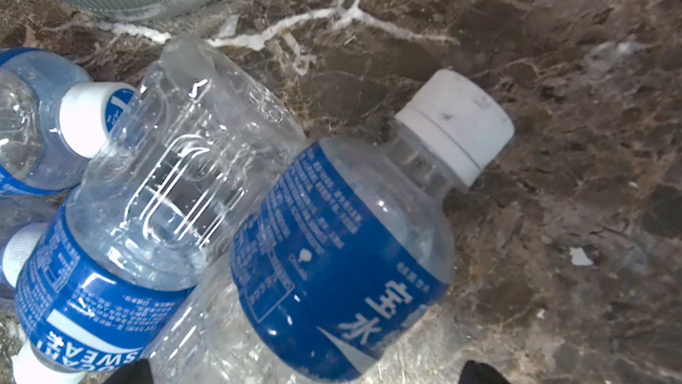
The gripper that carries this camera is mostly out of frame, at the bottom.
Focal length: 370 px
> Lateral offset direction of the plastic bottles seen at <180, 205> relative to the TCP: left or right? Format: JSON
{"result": "left"}
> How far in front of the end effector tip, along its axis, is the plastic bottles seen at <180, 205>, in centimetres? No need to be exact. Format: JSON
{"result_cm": 4}
